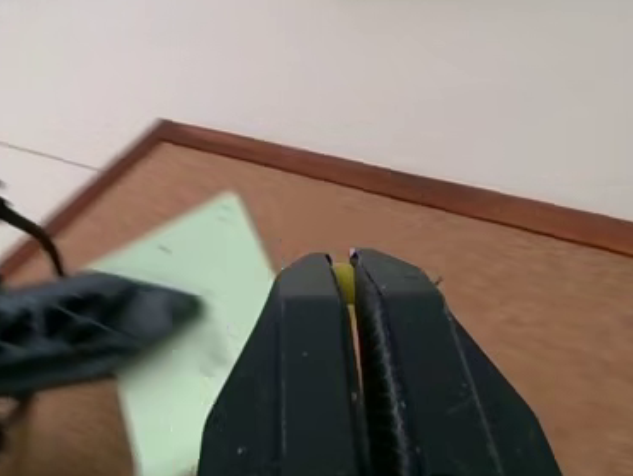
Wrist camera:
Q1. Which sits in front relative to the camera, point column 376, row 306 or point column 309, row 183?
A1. point column 376, row 306

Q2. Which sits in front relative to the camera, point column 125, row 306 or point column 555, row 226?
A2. point column 125, row 306

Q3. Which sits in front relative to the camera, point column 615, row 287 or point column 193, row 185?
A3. point column 615, row 287

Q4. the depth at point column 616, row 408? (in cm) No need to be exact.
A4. 23 cm

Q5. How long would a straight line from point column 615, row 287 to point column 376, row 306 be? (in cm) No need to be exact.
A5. 22 cm

